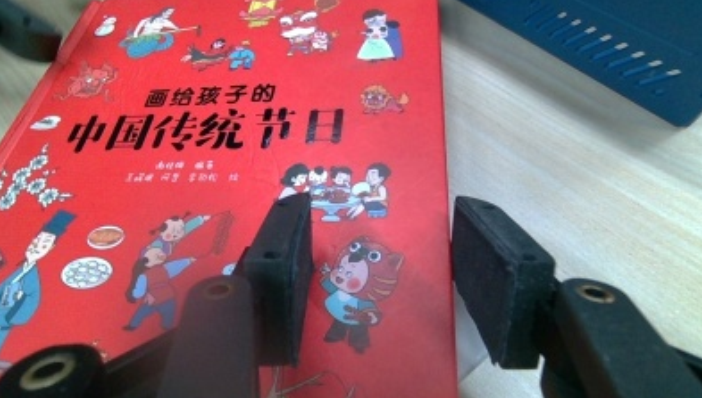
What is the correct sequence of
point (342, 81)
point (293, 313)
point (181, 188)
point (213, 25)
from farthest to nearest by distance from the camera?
point (213, 25) → point (342, 81) → point (181, 188) → point (293, 313)

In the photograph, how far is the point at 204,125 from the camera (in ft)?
0.446

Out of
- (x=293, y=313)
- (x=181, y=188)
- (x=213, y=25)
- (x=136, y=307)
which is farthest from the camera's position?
(x=213, y=25)

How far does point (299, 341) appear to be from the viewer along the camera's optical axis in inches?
3.02

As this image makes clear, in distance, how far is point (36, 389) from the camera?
47mm

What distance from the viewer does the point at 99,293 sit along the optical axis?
3.86 inches

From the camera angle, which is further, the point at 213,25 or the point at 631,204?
the point at 213,25

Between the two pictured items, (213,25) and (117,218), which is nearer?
(117,218)

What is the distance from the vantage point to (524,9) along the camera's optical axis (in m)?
0.166

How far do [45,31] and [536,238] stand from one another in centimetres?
21.0

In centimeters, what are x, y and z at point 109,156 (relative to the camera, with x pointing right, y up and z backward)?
(-8.4, 1.5, -13.3)

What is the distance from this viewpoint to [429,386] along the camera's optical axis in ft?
0.265

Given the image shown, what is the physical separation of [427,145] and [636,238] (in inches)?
3.14

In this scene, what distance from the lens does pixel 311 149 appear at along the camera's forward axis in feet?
0.395

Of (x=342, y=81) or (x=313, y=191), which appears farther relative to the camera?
(x=342, y=81)

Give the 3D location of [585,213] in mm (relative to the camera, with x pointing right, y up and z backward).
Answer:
(82, -5, -136)

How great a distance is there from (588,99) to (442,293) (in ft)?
0.390

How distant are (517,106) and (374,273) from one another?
0.107 meters

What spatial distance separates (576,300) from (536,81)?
129 millimetres

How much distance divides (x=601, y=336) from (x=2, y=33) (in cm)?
22.4

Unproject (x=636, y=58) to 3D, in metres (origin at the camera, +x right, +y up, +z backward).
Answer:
(0.104, 0.051, -0.142)

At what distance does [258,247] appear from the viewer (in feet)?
0.238

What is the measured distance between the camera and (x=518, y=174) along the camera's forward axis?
0.479 feet
